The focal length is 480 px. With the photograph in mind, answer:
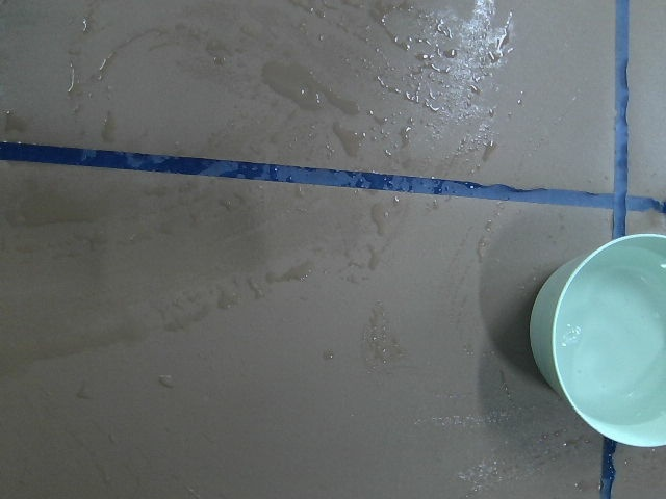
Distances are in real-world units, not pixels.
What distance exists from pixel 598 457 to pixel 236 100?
1.055 ft

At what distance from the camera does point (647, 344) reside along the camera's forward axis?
1.016 feet

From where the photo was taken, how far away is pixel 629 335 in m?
0.31

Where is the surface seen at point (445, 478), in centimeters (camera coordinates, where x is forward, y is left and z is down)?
(29.8, -6.9, 14.0)

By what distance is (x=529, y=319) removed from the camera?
30.9cm

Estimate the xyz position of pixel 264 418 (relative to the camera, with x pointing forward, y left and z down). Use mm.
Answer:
(284, 40, 98)

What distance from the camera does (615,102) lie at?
1.056ft

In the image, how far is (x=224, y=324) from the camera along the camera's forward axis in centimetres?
28.2

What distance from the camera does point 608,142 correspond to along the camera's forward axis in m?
0.32

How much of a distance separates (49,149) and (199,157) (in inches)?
3.22

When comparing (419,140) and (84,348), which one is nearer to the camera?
(84,348)

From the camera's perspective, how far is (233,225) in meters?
0.28

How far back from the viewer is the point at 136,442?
273 mm

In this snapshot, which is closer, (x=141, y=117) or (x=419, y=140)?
(x=141, y=117)

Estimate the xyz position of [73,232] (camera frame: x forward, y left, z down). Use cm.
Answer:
(27.1, 14.6, -1.1)

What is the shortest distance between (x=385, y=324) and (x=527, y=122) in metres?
0.16

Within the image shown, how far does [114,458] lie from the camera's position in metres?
0.27

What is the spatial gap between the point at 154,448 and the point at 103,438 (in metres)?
0.03

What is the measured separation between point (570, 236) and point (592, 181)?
40 mm

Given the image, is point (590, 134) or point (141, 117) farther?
point (590, 134)

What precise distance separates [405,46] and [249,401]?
0.24m
